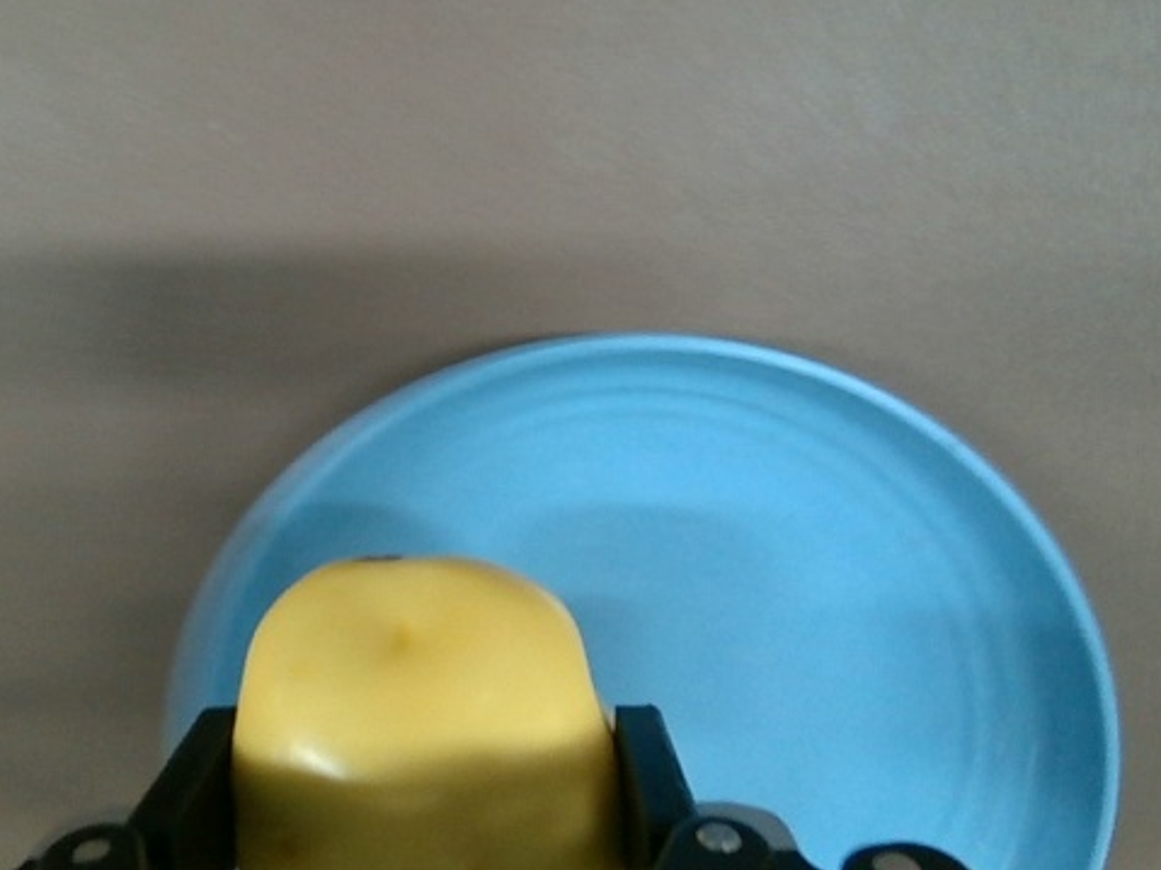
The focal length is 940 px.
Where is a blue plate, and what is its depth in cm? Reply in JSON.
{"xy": [856, 628], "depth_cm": 20.1}
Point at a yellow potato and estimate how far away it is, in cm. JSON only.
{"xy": [425, 762], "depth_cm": 12.8}
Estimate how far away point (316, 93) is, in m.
0.196
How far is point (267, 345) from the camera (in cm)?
20.7
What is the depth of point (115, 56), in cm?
19.7
